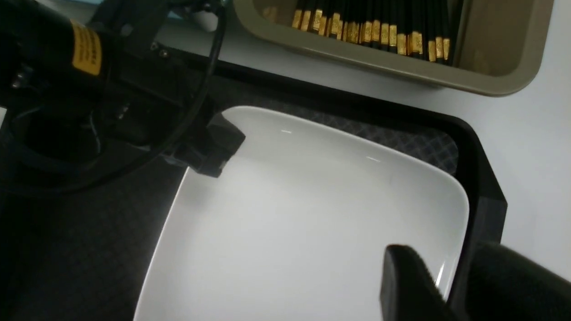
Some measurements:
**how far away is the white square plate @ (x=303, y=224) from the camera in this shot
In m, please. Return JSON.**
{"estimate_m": 0.36}

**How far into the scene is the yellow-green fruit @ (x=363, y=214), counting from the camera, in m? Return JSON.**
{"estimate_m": null}

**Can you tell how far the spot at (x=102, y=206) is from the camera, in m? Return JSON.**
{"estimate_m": 0.37}

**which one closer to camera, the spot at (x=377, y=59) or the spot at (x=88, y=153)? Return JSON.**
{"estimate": "spot at (x=88, y=153)"}

